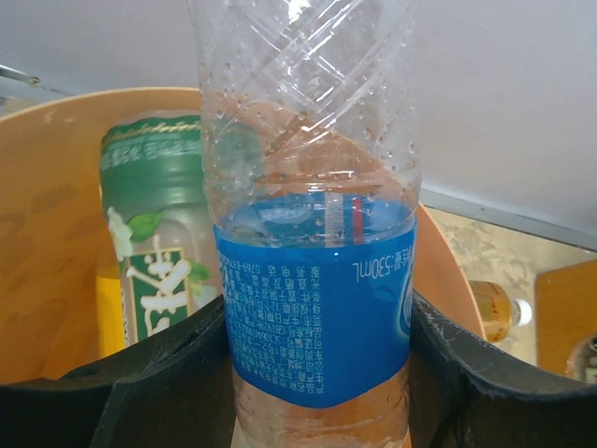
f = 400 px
**Question:** To hide the yellow bottle seen at (507, 313), which half of the photo should you cover, the right or left?
1) left 2) right
**Answer:** 2

**Question:** Which of the yellow bottle seen at (507, 313) or the blue label seen at (317, 299) would a ball rolled straight from the camera at constant speed hit first, if aimed at each in turn?
1) the yellow bottle 2) the blue label
**Answer:** 2

**Question:** To approach the yellow bottle seen at (507, 313) from its side facing toward the gripper, should you come in from the left or right, in the camera's view?
1) left 2) right
**Answer:** 1

**Question:** If a point cloud filter discards everything nearer than a cutoff distance, which of the yellow bottle seen at (507, 313) or the blue label seen at (317, 299) could survive while the other is cut?
1) the yellow bottle 2) the blue label
**Answer:** 1

